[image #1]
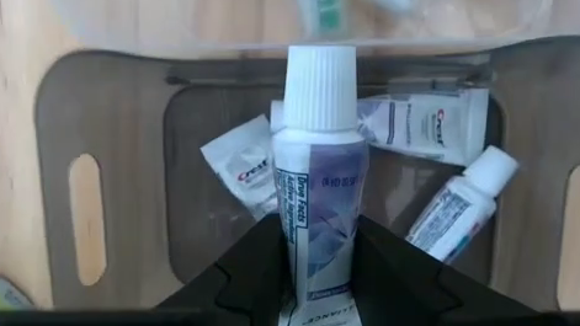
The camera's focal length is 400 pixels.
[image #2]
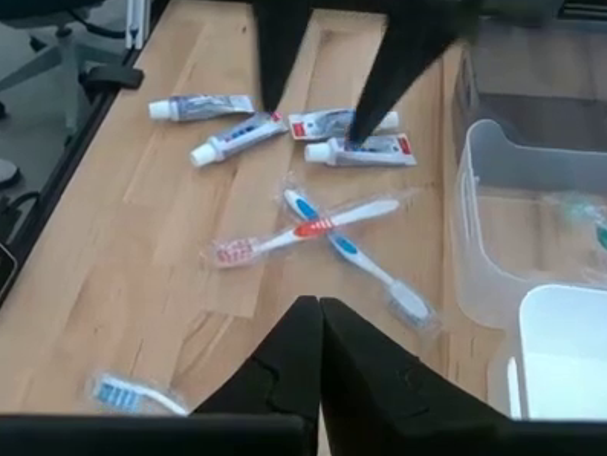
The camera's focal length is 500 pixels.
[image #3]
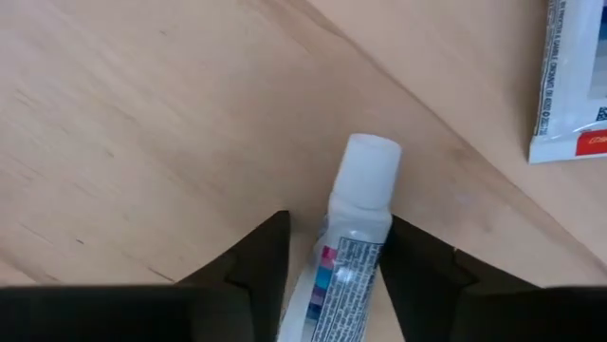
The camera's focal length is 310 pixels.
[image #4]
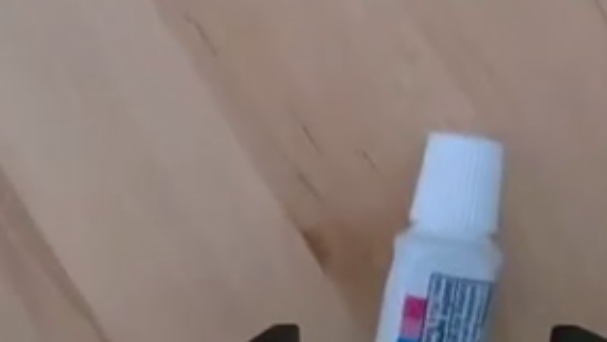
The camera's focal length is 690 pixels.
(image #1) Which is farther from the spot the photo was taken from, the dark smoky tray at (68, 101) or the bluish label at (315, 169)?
dark smoky tray
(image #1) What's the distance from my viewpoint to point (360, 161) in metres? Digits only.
0.087
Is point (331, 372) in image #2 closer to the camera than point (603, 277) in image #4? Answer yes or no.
Yes
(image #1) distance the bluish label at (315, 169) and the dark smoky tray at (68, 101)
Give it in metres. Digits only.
0.197
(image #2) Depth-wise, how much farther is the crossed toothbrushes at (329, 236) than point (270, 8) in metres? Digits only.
0.113
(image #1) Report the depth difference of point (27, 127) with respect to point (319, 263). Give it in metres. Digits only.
0.142
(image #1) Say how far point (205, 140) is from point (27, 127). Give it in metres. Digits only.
0.112
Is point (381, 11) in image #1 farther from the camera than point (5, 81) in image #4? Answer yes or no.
Yes
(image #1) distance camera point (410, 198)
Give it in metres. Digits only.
0.203
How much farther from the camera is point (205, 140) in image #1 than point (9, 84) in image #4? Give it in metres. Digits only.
0.064
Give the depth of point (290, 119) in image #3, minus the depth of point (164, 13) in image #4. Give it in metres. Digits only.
-0.051
